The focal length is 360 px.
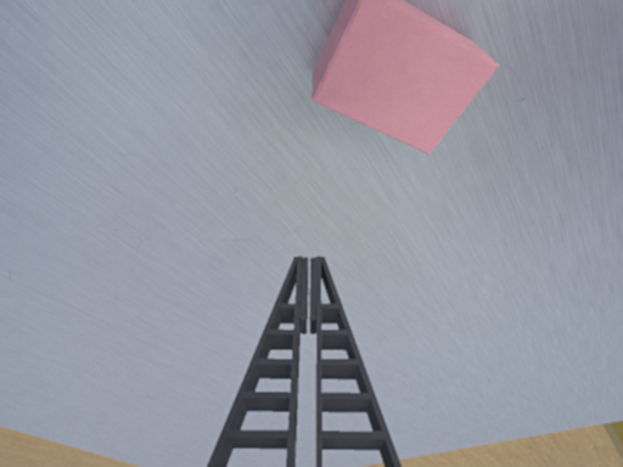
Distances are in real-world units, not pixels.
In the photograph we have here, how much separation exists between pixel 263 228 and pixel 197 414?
1.163 ft

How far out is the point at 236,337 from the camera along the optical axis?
0.341 m

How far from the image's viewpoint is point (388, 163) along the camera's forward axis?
20.9 centimetres

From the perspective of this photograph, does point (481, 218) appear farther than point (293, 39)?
Yes

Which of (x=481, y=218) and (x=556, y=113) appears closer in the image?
(x=556, y=113)

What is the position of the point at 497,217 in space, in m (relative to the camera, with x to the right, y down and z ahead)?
(0.123, -0.011, 0.236)

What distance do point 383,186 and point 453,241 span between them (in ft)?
0.239

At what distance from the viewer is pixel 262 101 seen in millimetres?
184

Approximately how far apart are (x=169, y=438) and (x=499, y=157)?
0.584 meters

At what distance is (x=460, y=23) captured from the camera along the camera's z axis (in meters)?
0.159

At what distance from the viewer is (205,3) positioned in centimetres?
15.4

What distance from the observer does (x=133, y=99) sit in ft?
0.602

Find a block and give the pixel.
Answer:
(398, 71)

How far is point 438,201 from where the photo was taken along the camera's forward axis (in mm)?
227

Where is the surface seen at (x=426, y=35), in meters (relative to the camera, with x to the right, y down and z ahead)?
(0.043, -0.073, 0.132)

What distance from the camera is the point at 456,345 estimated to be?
0.349 metres

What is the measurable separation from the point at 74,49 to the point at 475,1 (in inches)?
7.21

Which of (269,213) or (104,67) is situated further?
(269,213)
